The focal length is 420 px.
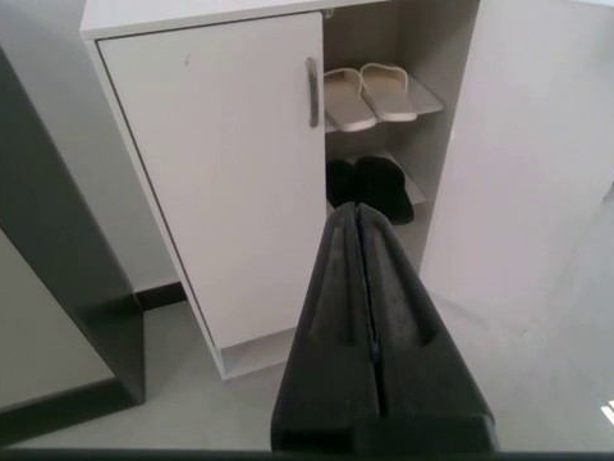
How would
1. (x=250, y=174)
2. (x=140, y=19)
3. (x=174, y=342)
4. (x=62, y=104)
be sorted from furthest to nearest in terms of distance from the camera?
1. (x=174, y=342)
2. (x=62, y=104)
3. (x=250, y=174)
4. (x=140, y=19)

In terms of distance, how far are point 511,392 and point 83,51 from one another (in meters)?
1.14

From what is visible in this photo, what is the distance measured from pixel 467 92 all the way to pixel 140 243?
806mm

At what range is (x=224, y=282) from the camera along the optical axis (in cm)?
77.5

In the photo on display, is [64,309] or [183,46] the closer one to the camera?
[183,46]

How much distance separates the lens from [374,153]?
3.318 feet

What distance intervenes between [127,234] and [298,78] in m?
0.66

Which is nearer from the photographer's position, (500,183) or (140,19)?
(140,19)

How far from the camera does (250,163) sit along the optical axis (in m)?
0.61

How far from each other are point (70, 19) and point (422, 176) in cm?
67.9

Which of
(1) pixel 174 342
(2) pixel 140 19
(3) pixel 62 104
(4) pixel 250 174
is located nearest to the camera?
(2) pixel 140 19

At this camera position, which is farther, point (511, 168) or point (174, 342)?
point (174, 342)

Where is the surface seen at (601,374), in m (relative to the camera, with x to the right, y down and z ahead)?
(0.729, 0.356, 1.008)

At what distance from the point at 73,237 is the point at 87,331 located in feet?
0.59

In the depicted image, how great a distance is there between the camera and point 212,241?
0.69 meters

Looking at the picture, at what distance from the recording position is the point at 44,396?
33.95 inches

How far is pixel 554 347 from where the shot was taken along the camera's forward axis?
3.470 feet

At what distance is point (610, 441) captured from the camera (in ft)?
2.88

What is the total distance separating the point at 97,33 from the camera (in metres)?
0.45

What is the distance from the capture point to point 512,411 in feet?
3.14

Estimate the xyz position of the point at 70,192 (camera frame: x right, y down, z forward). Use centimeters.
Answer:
(-46.8, -7.5, 85.2)

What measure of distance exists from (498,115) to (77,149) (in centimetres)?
77.6

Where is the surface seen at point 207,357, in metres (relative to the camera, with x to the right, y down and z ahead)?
(-0.253, 0.325, 1.081)
